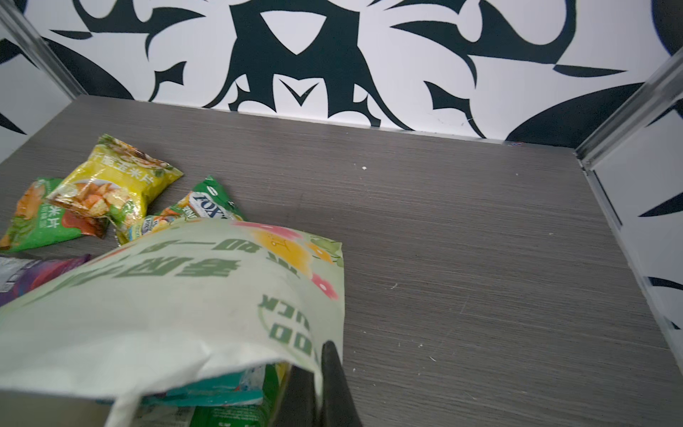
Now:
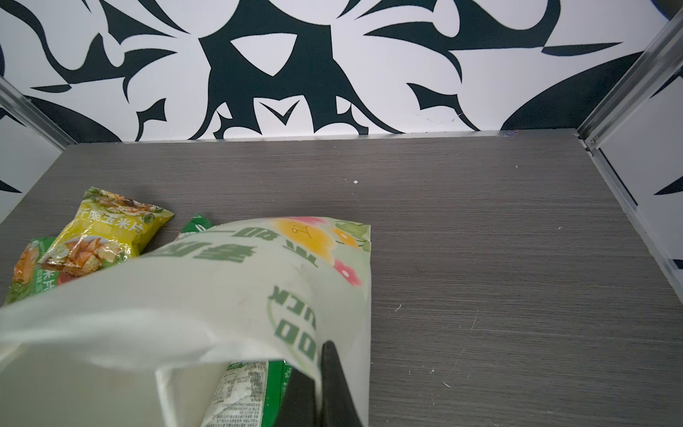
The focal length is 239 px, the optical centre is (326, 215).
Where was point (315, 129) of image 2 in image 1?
[329, 114]
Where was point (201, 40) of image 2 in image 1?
[231, 7]
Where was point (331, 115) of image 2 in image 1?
[347, 102]
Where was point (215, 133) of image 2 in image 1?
[229, 105]
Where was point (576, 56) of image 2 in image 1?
[584, 78]
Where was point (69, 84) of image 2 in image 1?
[91, 33]
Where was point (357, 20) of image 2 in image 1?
[386, 11]
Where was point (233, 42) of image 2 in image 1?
[262, 14]
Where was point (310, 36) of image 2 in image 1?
[338, 20]
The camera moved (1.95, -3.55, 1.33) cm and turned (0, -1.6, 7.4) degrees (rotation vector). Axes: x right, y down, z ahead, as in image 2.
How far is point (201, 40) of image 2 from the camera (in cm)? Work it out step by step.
Match in image 1: (231, 7)
Lens distortion: small, but non-square pixels can throw off triangulation
Depth ≈ 41.4 cm
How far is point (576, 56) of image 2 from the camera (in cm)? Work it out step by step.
Match in image 1: (584, 78)
Lens distortion: small, but non-square pixels can throw off triangulation
Depth ≈ 37.6 cm
